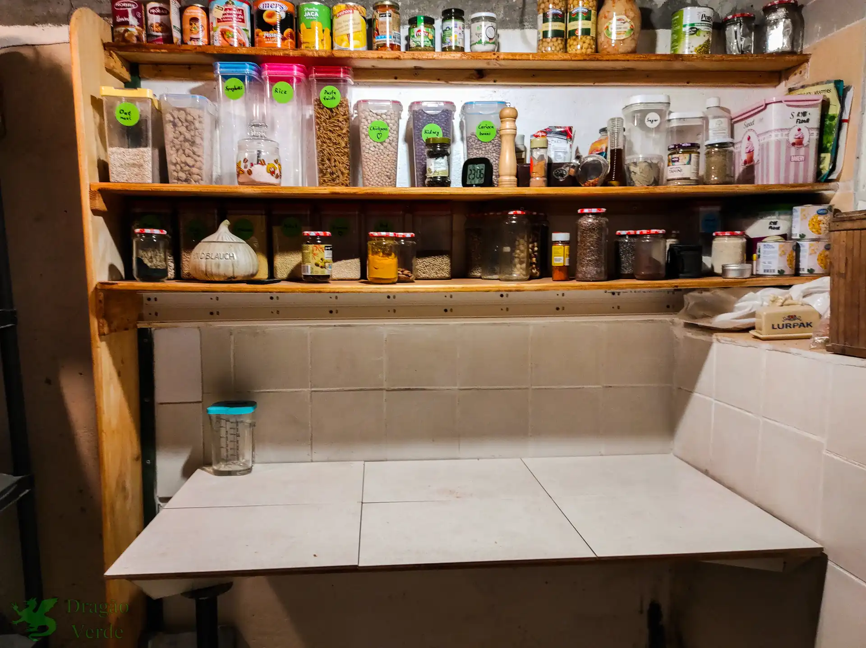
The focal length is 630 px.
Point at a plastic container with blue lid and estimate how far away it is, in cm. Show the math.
Location: (236, 111)
Endpoints: (226, 184), (241, 63)
Size in pixels = sqrt((241 - 226)**2 + (184 - 63)**2) = 122 px
Physical size ~ 28.5 cm
Distance = focal length * physical size / size in pixels = 630 * 28.5 / 122 = 147.2 cm
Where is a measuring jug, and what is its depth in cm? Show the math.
Location: (232, 436)
Endpoints: (230, 474), (233, 400)
Size in pixels = sqrt((233 - 230)**2 + (474 - 400)**2) = 74 px
Physical size ~ 19.2 cm
Distance = focal length * physical size / size in pixels = 630 * 19.2 / 74 = 163.5 cm
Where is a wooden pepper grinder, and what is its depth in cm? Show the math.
Location: (508, 148)
Endpoints: (508, 108), (508, 186)
Size in pixels = 186 - 108 = 78 px
Physical size ~ 18.8 cm
Distance = focal length * physical size / size in pixels = 630 * 18.8 / 78 = 151.8 cm
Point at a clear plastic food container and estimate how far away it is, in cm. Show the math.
Location: (289, 120)
Endpoints: (281, 63), (300, 186)
Size in pixels = sqrt((300 - 281)**2 + (186 - 63)**2) = 124 px
Physical size ~ 29.4 cm
Distance = focal length * physical size / size in pixels = 630 * 29.4 / 124 = 149.4 cm
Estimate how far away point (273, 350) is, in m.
1.66
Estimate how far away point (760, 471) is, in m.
1.41
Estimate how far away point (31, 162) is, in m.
1.60
